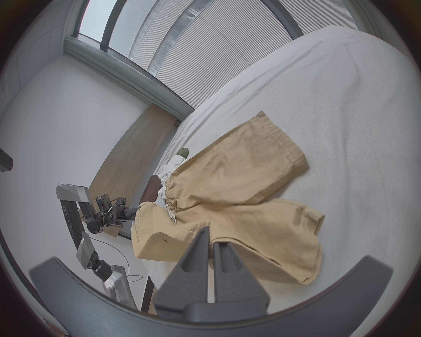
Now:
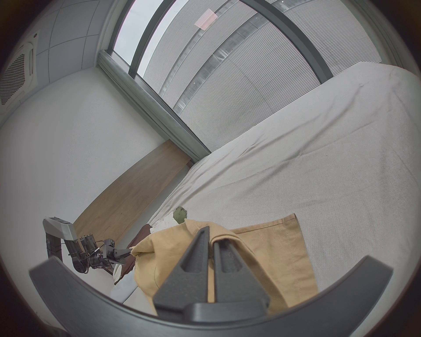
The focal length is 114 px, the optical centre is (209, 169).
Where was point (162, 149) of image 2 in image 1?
[148, 113]
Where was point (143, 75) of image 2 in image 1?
[114, 47]
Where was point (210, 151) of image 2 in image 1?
[194, 108]
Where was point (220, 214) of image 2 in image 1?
[216, 133]
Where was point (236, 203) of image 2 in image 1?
[226, 123]
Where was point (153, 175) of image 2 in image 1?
[145, 138]
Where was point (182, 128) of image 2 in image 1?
[164, 89]
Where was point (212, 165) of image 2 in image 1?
[200, 115]
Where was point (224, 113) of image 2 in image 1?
[204, 70]
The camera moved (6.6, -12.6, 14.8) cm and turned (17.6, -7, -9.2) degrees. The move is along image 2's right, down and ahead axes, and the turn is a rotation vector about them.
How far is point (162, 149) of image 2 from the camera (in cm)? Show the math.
In image 1: (148, 113)
Lens distortion: too large to triangulate
Depth ≈ 128.6 cm
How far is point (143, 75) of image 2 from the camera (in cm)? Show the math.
In image 1: (114, 47)
Lens distortion: too large to triangulate
Depth ≈ 111.6 cm
